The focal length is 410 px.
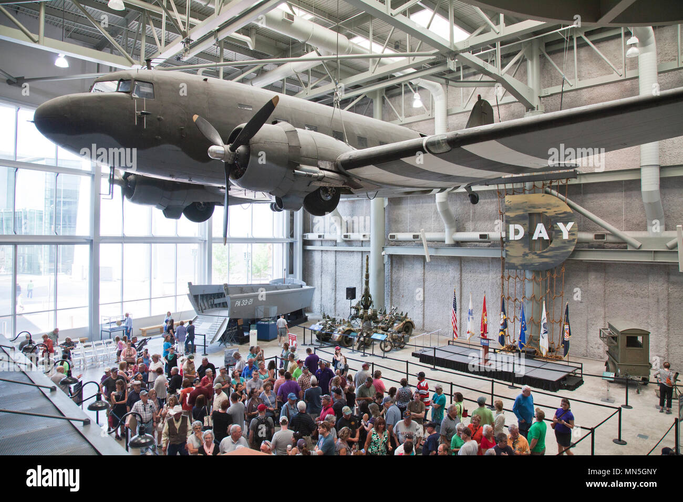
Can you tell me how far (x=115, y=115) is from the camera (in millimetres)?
7918

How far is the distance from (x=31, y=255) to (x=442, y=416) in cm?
1776

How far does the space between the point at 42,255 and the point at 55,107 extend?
1270 centimetres

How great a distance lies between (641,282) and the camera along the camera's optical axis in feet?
49.0

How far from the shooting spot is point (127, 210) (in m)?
20.3

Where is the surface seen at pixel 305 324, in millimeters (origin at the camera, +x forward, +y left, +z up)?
(23109, 2035, -4174)

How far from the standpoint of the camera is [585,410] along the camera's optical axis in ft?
35.3

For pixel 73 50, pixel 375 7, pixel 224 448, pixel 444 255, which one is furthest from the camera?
pixel 444 255

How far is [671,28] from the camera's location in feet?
47.4

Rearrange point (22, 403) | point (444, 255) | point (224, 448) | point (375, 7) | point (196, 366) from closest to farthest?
point (224, 448) < point (22, 403) < point (375, 7) < point (196, 366) < point (444, 255)

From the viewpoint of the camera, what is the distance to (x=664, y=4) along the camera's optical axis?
4328 millimetres

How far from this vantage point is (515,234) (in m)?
16.4

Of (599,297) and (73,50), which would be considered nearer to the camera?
(73,50)

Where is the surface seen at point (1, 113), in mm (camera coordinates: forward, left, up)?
(16078, 13362, 5425)

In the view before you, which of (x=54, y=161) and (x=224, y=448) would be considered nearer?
(x=224, y=448)

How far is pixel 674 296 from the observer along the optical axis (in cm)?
1423

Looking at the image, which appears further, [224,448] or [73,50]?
[73,50]

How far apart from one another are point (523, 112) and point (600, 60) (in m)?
3.23

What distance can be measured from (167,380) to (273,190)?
579cm

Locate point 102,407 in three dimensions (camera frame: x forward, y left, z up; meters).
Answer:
(6.15, 3.59, -2.36)

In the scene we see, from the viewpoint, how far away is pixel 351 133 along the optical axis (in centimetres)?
1116

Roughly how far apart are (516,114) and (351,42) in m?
8.02

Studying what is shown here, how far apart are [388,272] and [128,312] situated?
13631 mm
